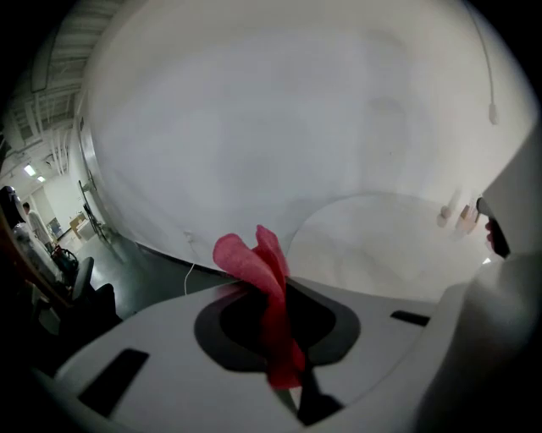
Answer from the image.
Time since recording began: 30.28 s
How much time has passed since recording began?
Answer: 30.28 s
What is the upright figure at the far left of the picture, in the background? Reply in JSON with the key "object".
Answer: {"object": "person"}
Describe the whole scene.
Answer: A wide-angle view shows a pale table or work surface in front of a large white wall, with something red and floppy near the gripper in the middle. On the left, a room opens up with a dark floor, ceiling lights and a person in the background. The corners of the picture are black.
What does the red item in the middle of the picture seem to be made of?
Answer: It seems to be made of soft fabric.
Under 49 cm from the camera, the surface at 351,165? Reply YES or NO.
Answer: YES
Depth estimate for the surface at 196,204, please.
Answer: 54.4 cm
